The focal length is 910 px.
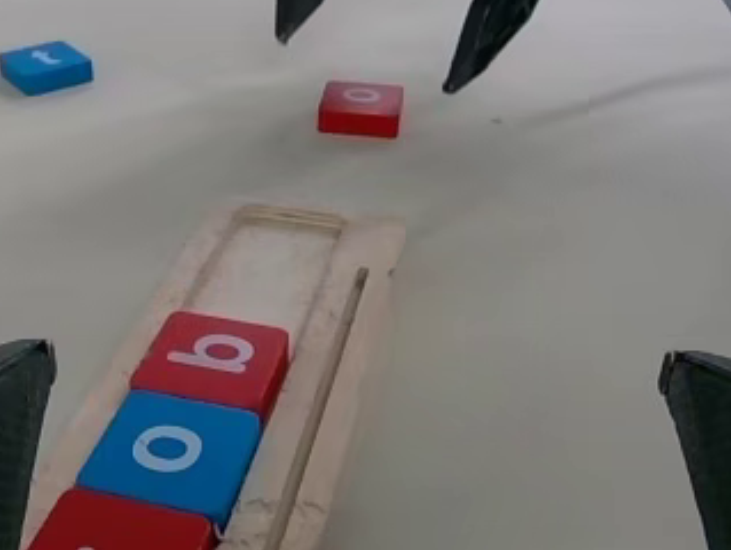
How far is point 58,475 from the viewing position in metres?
0.190

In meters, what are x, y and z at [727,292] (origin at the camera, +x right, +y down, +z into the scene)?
(0.111, 0.006, 0.286)

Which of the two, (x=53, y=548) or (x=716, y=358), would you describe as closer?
(x=716, y=358)

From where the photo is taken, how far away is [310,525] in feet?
0.607

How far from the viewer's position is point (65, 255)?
0.281 m

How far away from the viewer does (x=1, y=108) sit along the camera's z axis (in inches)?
14.71

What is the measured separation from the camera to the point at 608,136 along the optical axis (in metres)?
0.379

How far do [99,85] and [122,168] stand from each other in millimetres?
81

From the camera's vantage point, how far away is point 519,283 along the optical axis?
0.932ft

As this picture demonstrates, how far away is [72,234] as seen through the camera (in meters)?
0.292

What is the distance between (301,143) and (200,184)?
0.051 metres

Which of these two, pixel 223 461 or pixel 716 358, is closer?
pixel 716 358

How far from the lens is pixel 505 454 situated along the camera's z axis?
220mm

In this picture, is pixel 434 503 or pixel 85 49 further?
pixel 85 49

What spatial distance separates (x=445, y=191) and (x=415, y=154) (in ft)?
0.098

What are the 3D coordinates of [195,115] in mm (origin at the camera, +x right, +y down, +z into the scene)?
(-70, -66, 375)

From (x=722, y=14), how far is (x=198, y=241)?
370 mm

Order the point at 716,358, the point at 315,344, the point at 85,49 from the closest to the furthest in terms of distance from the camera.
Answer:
the point at 716,358 → the point at 315,344 → the point at 85,49

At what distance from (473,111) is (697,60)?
13.9 centimetres

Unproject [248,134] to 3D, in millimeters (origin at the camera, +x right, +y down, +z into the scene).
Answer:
(-47, -56, 362)

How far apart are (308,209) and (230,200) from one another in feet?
0.091

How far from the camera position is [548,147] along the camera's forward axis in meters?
0.366

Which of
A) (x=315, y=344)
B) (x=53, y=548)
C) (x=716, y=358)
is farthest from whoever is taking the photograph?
(x=315, y=344)
